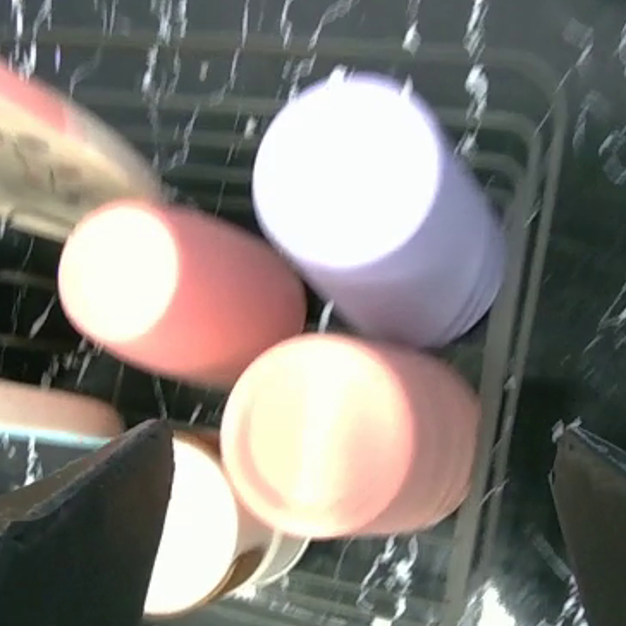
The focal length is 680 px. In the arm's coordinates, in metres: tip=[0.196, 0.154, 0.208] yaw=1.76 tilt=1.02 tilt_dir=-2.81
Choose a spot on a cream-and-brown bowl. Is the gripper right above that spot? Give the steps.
Cream-and-brown bowl: at (193, 527)
Where the gripper would land: (396, 443)
Offset right in the image ≈ -0.085 m
Offset up in the image ≈ -0.031 m
Image right, in the arm's axes = (cos(yaw), sin(yaw)) = (cos(1.76), sin(1.76)) = (-0.188, 0.982)
Image up, in the arm's axes = (-sin(yaw), cos(yaw)) = (-0.982, -0.188)
Move = offset right × image right + offset up × image up = -0.085 × (-0.188, 0.982) + (-0.031) × (-0.982, -0.188) = (0.046, -0.078) m
Target = tip + move = (0.196, 0.154) + (0.046, -0.078) = (0.242, 0.076) m
Length of the move = √(0.046² + (-0.078)²) = 0.091 m
Lined up (within 0.02 m)? 0.091 ≥ 0.02, so no
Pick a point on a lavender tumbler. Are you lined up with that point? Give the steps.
Lavender tumbler: at (374, 210)
Where the gripper would land: (396, 443)
Offset right in the image ≈ -0.004 m
Offset up in the image ≈ 0.068 m
Image right, in the arm's axes = (cos(yaw), sin(yaw)) = (cos(1.76), sin(1.76)) = (-0.188, 0.982)
Image up, in the arm's axes = (-sin(yaw), cos(yaw)) = (-0.982, -0.188)
Move = offset right × image right + offset up × image up = -0.004 × (-0.188, 0.982) + 0.068 × (-0.982, -0.188) = (-0.066, -0.017) m
Target = tip + move = (0.196, 0.154) + (-0.066, -0.017) = (0.130, 0.137) m
Length of the move = √((-0.066)² + (-0.017)²) = 0.068 m
Lined up (within 0.02 m)? 0.068 ≥ 0.02, so no
